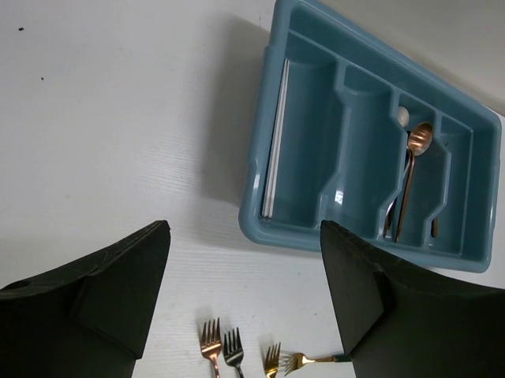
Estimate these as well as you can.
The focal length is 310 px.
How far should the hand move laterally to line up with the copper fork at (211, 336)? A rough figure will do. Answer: left by 5 centimetres
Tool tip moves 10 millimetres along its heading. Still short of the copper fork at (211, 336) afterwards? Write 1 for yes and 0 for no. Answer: 1
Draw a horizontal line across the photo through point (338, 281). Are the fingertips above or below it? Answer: above
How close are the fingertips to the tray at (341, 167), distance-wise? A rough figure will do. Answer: 29 centimetres
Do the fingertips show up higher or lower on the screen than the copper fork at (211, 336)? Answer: higher
